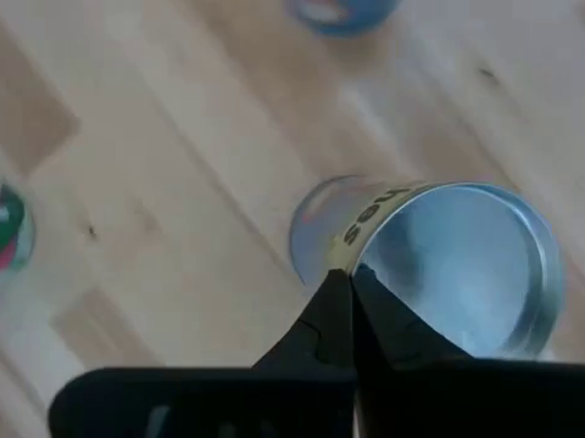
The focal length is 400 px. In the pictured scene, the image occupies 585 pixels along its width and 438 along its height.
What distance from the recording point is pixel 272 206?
21.6cm

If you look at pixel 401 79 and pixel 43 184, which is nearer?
pixel 401 79

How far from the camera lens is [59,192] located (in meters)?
0.228

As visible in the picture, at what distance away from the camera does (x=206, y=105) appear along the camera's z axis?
216mm

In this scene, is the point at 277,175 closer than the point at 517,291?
No

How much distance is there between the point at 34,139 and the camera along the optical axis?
228 mm

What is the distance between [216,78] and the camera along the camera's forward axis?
0.705 ft

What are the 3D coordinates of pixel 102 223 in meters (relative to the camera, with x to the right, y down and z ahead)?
(-0.107, 0.002, 0.227)

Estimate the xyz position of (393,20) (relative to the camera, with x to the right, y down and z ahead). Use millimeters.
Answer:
(52, -103, 204)

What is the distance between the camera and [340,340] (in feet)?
0.217

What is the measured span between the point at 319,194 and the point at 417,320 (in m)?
0.136

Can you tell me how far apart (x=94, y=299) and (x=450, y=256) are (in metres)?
0.198

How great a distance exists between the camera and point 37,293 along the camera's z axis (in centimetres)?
23.4

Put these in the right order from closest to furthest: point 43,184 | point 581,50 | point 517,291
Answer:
point 517,291 < point 581,50 < point 43,184

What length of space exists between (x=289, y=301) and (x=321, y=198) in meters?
0.062

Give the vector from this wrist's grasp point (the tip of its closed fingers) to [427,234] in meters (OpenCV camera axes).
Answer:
(0.029, -0.014, 0.017)

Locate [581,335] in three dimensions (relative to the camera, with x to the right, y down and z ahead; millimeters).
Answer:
(154, 62, 204)

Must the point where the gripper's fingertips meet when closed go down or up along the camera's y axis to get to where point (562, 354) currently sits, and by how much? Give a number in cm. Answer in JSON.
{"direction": "down", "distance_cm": 5.4}

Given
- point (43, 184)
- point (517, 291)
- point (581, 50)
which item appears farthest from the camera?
point (43, 184)

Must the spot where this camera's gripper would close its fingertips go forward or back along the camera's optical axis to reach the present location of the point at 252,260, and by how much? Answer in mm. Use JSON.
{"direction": "forward", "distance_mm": 111}

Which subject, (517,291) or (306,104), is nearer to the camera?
(517,291)

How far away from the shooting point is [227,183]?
0.218m

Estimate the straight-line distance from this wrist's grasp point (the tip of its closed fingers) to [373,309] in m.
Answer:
0.030

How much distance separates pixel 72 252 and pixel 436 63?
226 millimetres

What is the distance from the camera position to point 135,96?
0.220 m

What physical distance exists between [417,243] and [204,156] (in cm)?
13.5

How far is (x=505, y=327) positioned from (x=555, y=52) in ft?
0.502
